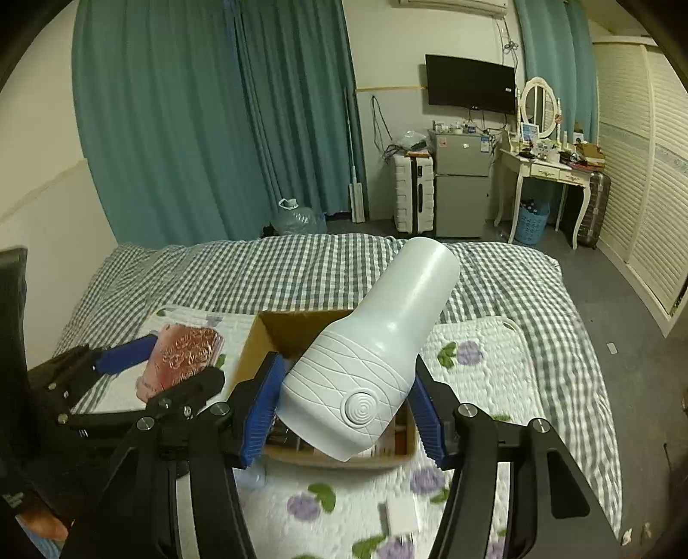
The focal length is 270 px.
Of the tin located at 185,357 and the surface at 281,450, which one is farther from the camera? The surface at 281,450 is the more distant one.
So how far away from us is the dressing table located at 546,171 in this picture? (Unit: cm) The depth is 136.8 centimetres.
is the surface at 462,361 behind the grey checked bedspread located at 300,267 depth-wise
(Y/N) N
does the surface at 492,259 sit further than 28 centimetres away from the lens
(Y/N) Y
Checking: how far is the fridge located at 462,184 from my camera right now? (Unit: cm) The depth is 173.9 centimetres.
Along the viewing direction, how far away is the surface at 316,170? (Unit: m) That's 2.105 metres.
